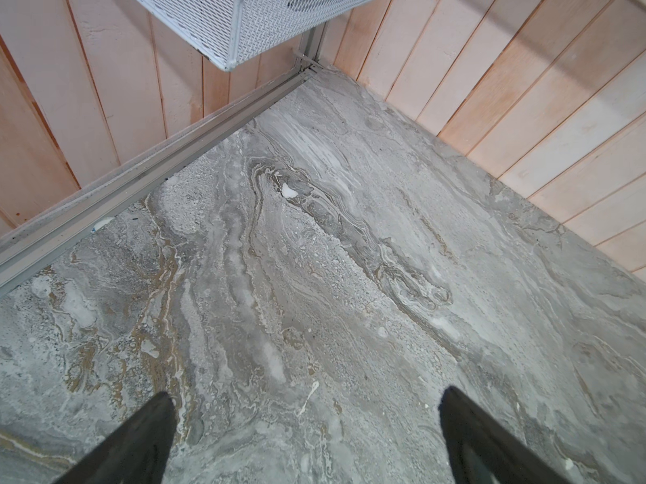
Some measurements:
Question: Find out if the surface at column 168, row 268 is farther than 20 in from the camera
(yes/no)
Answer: no

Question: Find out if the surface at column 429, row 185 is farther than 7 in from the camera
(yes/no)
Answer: yes

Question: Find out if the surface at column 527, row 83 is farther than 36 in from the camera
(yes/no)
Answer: no

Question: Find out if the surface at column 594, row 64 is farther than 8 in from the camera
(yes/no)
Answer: yes

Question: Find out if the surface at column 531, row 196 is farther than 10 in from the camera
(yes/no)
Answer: yes

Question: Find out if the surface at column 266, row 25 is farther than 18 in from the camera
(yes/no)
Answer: no

